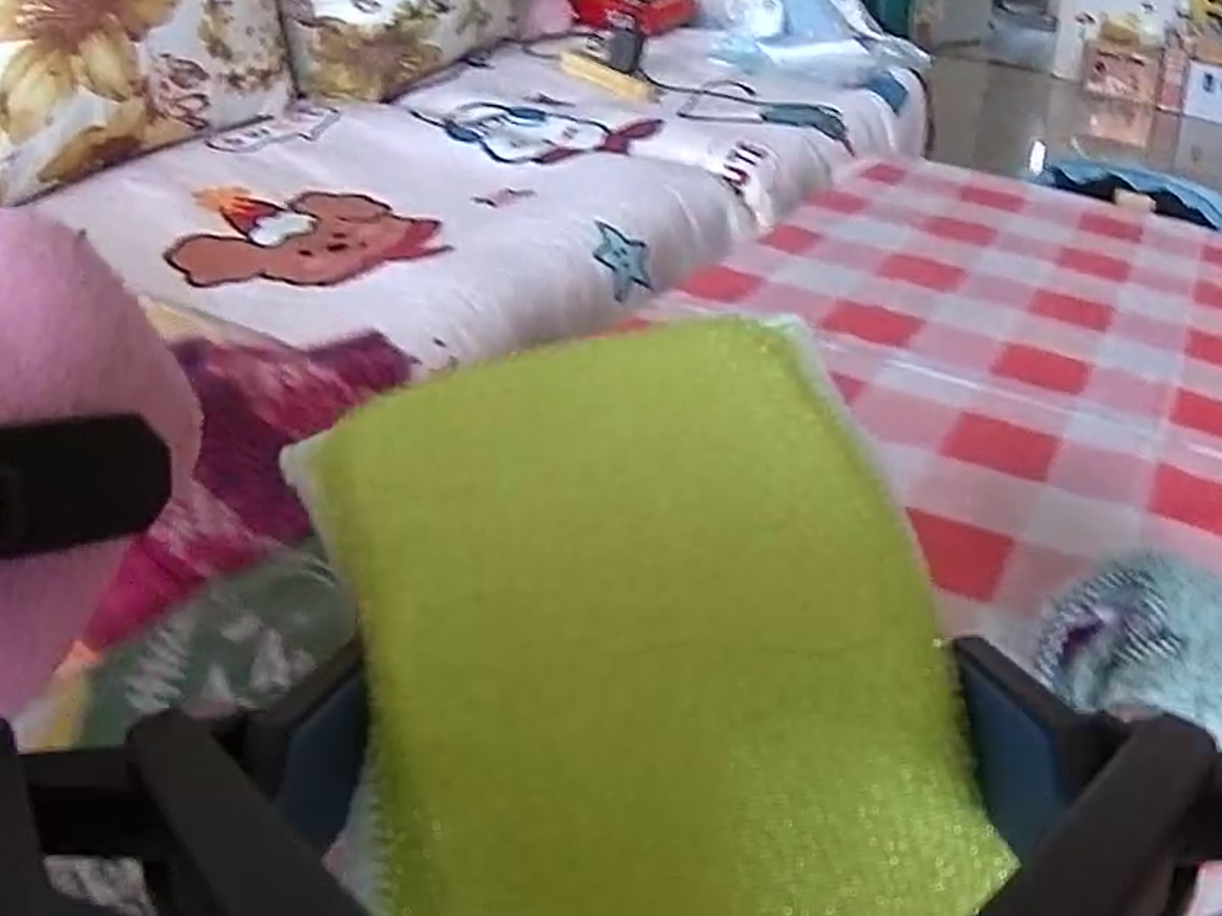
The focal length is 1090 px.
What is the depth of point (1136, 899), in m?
0.063
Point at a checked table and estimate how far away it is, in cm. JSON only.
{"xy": [1193, 401], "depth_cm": 57.8}
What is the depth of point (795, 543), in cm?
13.0
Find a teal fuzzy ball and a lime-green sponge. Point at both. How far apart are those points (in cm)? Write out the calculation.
Teal fuzzy ball: at (1164, 634), depth ≈ 32.3 cm
Lime-green sponge: at (625, 546), depth ≈ 13.0 cm
Gap across the image ≈ 17.3 cm
Depth gap = 32.3 − 13.0 = 19.3 cm
Distance = √(gap across the image² + depth gap²) = √(17.3² + 19.3²) = 25.9 cm
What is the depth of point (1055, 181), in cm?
98.8
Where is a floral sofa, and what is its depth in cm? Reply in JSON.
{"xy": [101, 37], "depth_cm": 96.4}
